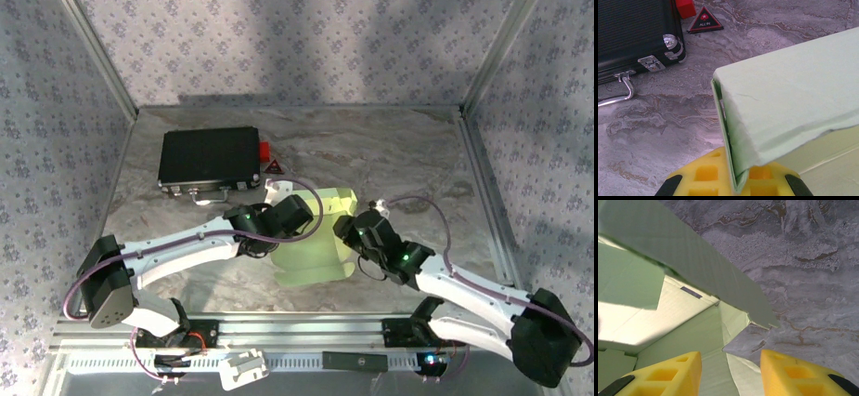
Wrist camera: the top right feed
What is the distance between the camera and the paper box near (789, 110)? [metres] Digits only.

0.067

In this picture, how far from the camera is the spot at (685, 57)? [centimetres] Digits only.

27.4

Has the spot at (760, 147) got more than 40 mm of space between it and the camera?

yes

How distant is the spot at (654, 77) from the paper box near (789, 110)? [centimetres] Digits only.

27.5

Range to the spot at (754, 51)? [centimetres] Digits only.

27.9

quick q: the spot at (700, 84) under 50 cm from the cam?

yes

